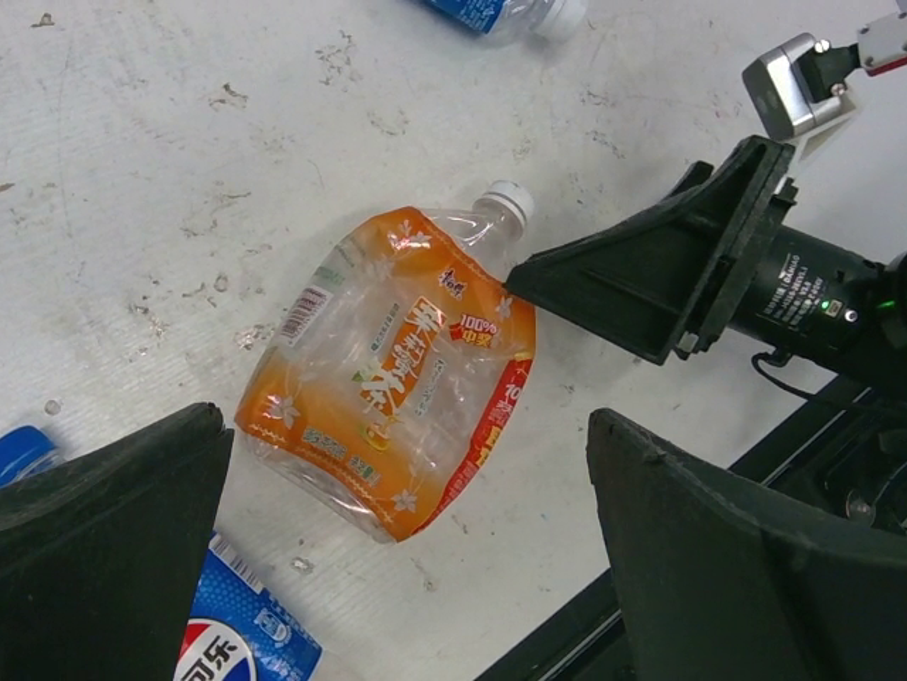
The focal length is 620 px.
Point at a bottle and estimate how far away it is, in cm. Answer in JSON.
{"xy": [384, 389], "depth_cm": 28.0}
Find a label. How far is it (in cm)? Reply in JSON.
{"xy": [245, 644], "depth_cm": 25.9}
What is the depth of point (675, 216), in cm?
25.6
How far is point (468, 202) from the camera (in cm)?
37.7
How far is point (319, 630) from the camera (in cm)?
31.6
